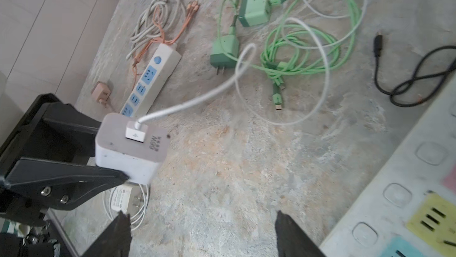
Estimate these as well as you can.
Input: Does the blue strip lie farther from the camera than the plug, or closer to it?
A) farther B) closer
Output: A
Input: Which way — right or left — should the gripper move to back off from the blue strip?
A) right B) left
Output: A
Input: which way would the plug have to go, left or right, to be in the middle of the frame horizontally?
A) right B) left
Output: A
